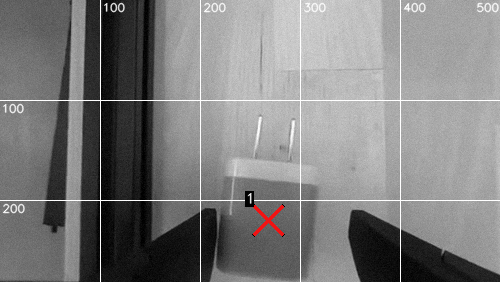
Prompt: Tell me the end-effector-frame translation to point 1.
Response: You'd move 5 mm to the left, 5 mm up and 7 mm back.

